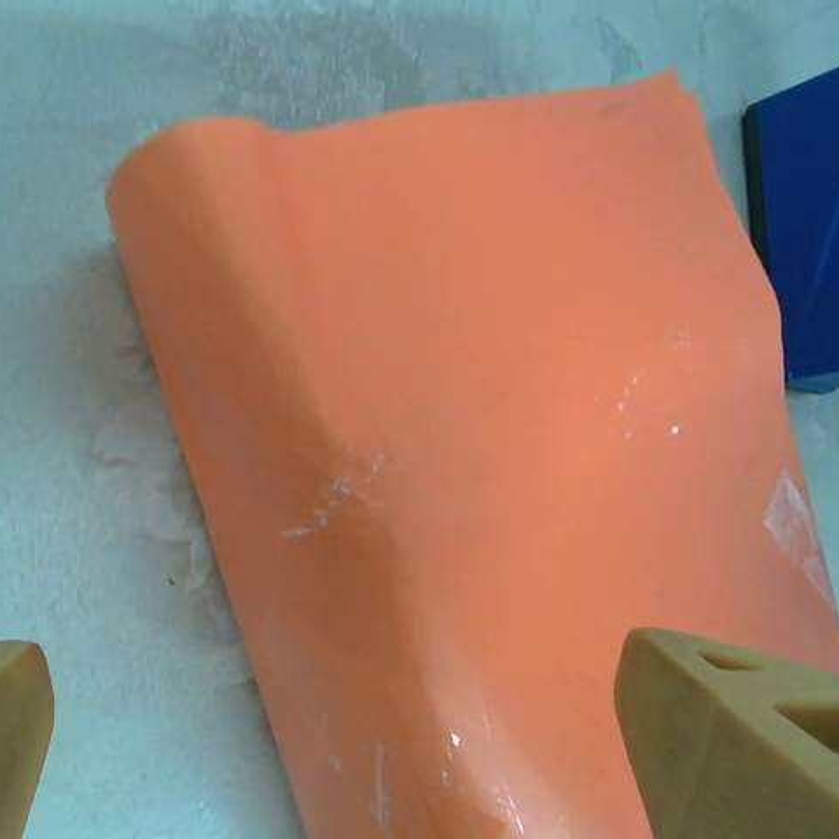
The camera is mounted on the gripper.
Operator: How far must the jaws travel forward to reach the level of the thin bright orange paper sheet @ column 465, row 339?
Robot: 4.8 centimeters
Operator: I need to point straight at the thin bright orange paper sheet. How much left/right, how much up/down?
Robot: 2.5 centimeters right, 3.0 centimeters up
